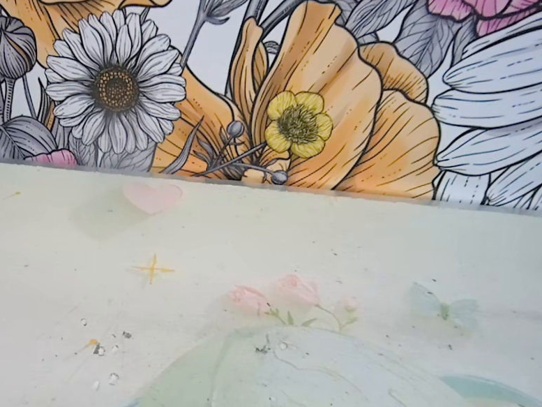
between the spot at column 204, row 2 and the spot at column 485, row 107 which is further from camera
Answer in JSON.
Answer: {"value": "spot at column 485, row 107"}
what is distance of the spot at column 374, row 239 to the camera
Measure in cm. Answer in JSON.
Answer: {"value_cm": 40.1}
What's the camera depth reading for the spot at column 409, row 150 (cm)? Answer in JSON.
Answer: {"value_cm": 48.2}
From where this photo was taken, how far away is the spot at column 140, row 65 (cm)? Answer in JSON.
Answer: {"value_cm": 42.4}
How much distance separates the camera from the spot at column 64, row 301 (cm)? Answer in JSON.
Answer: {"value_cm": 27.7}
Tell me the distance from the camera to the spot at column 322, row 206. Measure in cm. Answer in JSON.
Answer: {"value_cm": 42.8}
